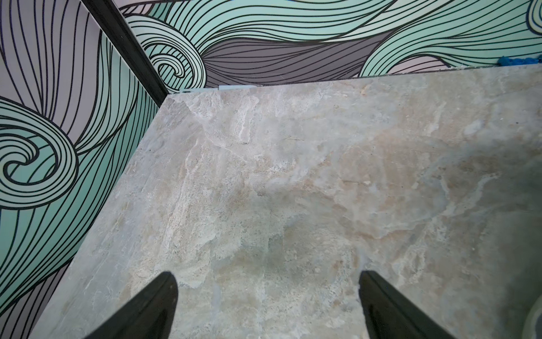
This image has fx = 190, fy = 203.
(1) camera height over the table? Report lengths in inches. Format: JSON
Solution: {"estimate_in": 8.9}
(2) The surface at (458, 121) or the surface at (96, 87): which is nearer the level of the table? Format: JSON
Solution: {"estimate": "surface at (458, 121)"}
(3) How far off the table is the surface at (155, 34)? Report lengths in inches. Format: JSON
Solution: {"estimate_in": 4.1}
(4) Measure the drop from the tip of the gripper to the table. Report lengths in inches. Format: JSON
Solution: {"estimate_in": 4.8}
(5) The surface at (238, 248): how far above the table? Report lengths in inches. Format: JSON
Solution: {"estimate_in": 0.0}
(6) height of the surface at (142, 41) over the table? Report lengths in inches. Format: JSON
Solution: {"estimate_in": 3.9}
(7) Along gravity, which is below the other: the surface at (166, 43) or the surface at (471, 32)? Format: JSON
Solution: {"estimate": "surface at (471, 32)"}
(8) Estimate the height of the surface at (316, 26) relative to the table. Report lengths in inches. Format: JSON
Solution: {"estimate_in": 3.0}
